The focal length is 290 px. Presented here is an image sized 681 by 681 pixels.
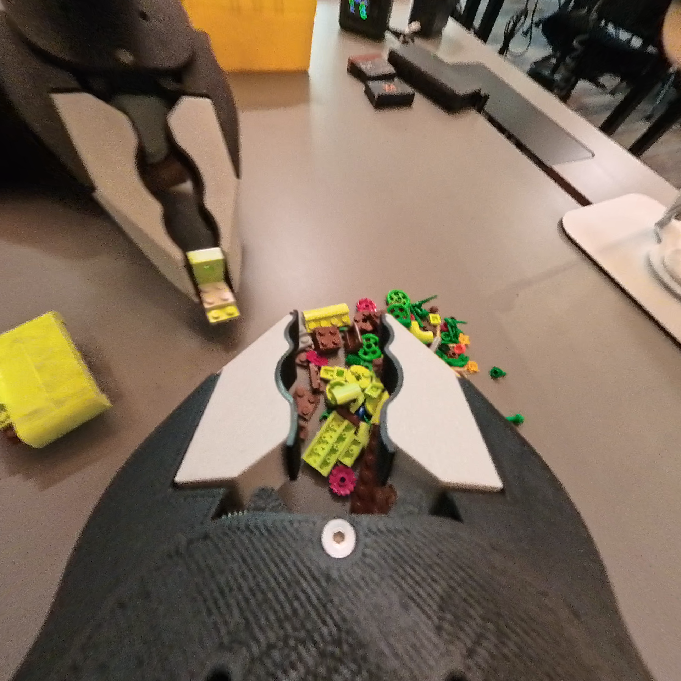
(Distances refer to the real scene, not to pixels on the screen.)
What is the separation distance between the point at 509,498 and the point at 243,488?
5.7 cm

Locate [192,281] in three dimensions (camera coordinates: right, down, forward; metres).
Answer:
(-0.081, -0.032, 0.156)

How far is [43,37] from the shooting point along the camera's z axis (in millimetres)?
119

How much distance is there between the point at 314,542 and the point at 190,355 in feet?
0.527

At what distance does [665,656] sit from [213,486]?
0.243 meters

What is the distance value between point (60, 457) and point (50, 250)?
5.74 inches

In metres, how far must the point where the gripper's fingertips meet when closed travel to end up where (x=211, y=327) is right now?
0.095

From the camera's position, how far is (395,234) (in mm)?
258

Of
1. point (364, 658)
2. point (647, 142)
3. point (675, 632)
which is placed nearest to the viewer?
point (364, 658)

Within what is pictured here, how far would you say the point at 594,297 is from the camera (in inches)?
10.12

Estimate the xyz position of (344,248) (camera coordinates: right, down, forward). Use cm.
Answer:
(0.3, -7.7, 24.1)

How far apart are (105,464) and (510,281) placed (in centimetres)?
31.2

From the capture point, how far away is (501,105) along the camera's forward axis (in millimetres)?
410

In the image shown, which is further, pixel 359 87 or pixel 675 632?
pixel 359 87

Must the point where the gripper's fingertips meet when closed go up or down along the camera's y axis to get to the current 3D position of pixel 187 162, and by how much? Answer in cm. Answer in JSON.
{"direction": "up", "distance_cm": 8.2}

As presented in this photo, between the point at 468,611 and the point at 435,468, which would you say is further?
the point at 435,468

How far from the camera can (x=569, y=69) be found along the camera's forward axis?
4.115 ft

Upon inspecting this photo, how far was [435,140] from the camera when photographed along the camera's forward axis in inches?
13.41

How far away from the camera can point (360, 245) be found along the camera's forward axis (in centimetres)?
24.6

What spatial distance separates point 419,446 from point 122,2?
224 millimetres

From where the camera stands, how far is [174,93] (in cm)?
14.7

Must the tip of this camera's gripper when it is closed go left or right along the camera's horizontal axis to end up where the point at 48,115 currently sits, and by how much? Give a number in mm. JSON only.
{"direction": "left", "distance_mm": 126}

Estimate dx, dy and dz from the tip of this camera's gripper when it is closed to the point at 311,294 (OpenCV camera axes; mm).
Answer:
(-22, -20, 62)

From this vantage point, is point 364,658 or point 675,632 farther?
point 675,632

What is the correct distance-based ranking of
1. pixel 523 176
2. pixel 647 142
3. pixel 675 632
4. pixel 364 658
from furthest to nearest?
pixel 647 142, pixel 523 176, pixel 675 632, pixel 364 658

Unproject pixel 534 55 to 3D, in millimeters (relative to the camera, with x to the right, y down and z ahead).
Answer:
(1650, -2424, 2427)

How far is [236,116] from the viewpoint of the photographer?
16.0 centimetres
